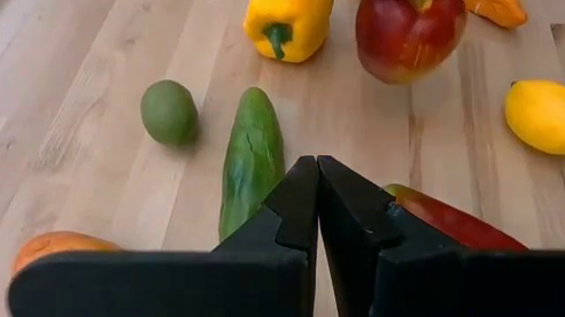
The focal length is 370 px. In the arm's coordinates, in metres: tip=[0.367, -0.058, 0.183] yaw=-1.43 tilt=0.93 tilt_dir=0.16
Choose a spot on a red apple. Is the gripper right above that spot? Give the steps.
Red apple: at (410, 24)
Where the gripper would land: (301, 285)
Gap right in the image ≈ 0.075 m
Gap up in the image ≈ 0.142 m
Image right, in the arm's axes = (cos(yaw), sin(yaw)) = (cos(-1.43), sin(-1.43)) = (0.140, -0.990)
Image up, in the arm's axes = (-sin(yaw), cos(yaw)) = (0.990, 0.140)
Move = gap right × image right + gap up × image up = 0.075 × (0.140, -0.990) + 0.142 × (0.990, 0.140) = (0.151, -0.054) m
New position = tip + move = (0.367, -0.058) + (0.151, -0.054) = (0.518, -0.112) m
Distance to move = √(0.151² + (-0.054)²) = 0.160 m
Lined up (within 0.02 m)? 0.160 ≥ 0.02, so no
